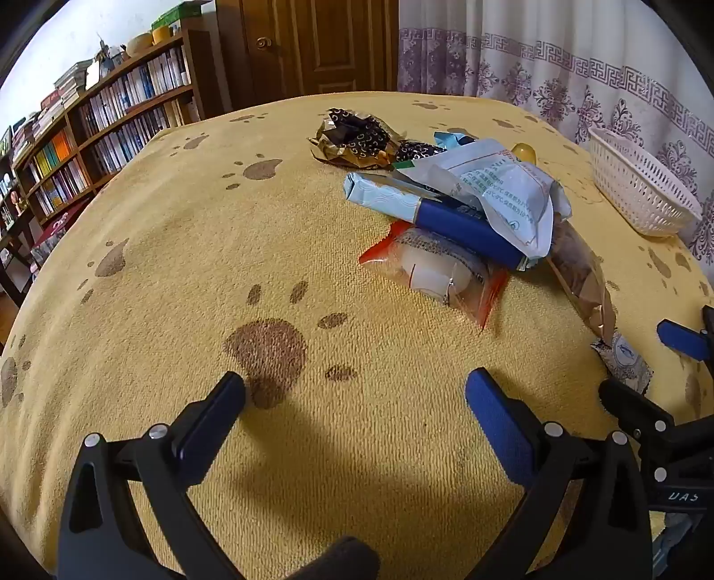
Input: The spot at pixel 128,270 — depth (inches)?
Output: 6.0 inches
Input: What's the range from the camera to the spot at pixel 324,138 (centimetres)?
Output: 20.4 centimetres
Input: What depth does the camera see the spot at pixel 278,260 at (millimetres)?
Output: 160 millimetres
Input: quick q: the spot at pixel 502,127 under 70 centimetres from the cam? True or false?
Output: true
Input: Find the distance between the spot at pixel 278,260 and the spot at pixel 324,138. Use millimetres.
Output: 121 millimetres
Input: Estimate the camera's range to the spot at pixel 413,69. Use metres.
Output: 0.768 metres
